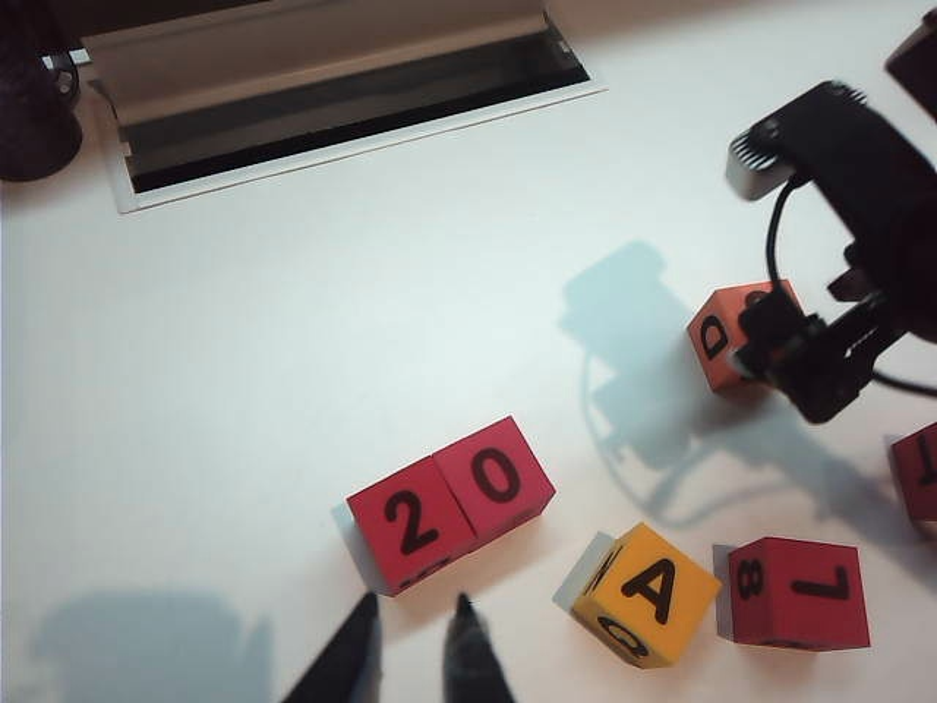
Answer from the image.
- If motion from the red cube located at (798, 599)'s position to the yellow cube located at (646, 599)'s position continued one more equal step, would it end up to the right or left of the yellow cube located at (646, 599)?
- Left.
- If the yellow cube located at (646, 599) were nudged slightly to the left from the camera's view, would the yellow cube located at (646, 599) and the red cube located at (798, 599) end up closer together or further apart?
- Further apart.
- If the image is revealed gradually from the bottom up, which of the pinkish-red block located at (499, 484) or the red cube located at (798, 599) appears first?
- The red cube.
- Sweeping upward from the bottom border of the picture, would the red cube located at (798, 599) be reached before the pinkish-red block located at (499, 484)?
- Yes.
